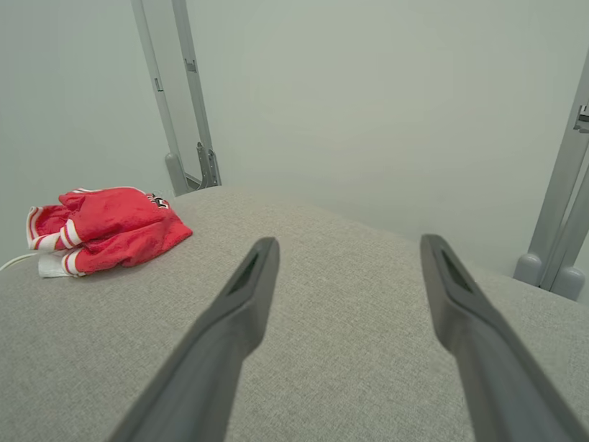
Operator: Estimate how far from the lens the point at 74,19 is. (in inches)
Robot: 34.3 inches
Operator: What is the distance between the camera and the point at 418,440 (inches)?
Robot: 8.8 inches
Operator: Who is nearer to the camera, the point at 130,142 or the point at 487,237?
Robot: the point at 487,237
